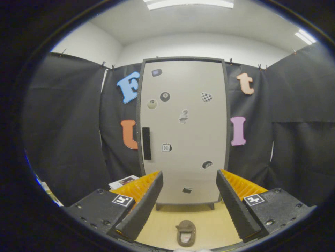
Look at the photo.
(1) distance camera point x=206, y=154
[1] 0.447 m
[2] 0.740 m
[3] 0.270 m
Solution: 1
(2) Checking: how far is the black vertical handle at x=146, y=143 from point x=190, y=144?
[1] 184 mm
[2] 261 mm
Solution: 1
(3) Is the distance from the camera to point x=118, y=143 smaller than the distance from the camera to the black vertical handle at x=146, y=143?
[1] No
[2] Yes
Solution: 1
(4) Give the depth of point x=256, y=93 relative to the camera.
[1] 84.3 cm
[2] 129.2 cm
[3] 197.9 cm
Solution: 1
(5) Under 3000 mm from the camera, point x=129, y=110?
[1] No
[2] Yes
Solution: 2
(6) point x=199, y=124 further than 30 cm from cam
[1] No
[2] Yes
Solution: 2
